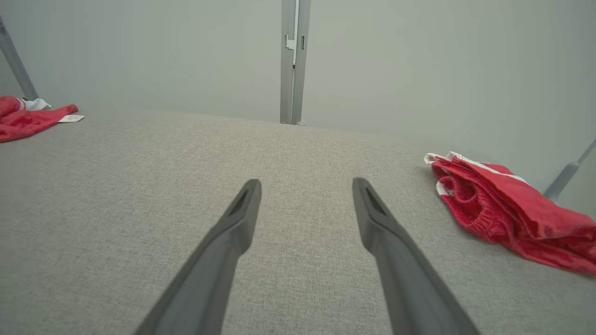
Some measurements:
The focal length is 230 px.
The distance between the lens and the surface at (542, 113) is 0.658 metres.
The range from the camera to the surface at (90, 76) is 0.731 metres.
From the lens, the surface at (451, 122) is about 0.704 metres away.
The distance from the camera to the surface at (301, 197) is 0.265 metres.
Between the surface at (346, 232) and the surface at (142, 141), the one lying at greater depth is the surface at (142, 141).
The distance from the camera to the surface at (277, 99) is 0.716 metres.
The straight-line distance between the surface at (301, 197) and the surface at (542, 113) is 0.863 metres.
